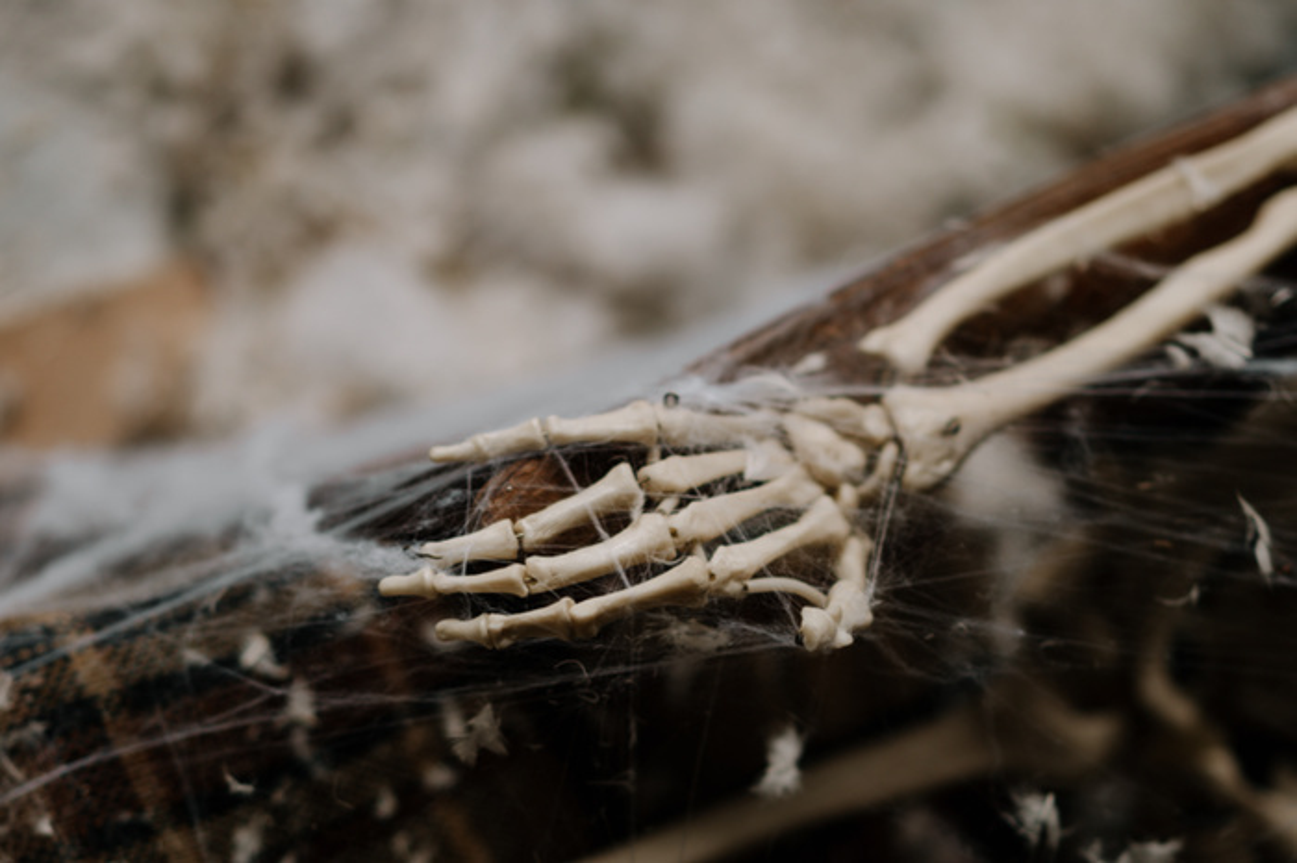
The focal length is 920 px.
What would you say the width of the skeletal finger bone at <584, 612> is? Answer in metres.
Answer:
Close to 0.010 m.
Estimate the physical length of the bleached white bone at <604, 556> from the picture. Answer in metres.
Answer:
My estimate is 0.044 m.
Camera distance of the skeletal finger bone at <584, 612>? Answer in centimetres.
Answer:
Its depth is about 26.4 cm.
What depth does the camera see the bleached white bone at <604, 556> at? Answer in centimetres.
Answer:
Roughly 27.1 cm from the viewpoint.
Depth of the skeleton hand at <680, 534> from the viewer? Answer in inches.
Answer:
That's 11.0 in.
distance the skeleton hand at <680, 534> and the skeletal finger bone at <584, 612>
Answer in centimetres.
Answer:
Around 3.8 cm, point to point.
